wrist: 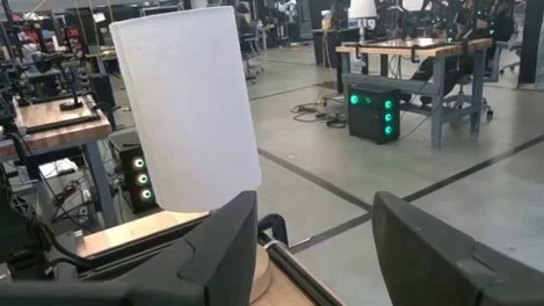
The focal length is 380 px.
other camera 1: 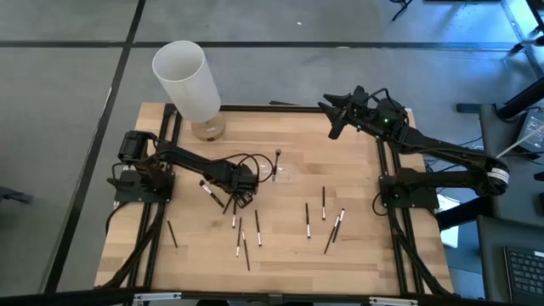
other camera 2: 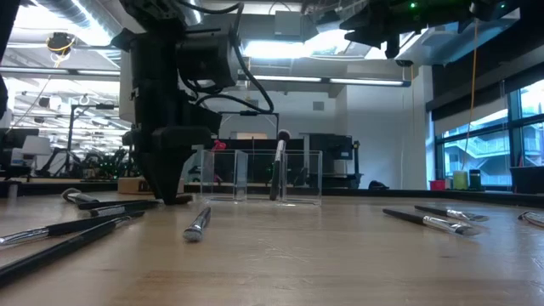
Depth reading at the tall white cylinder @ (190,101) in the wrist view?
1.6 ft
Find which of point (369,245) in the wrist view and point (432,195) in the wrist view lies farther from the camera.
Point (432,195) in the wrist view
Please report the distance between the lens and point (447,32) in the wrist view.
12.0 ft
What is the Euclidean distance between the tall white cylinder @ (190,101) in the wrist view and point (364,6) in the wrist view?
13.2 ft
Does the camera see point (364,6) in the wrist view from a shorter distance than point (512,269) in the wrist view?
No
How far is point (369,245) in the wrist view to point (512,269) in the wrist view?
7.8 ft
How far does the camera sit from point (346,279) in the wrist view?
6.7 ft
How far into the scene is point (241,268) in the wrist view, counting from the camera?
0.3 ft
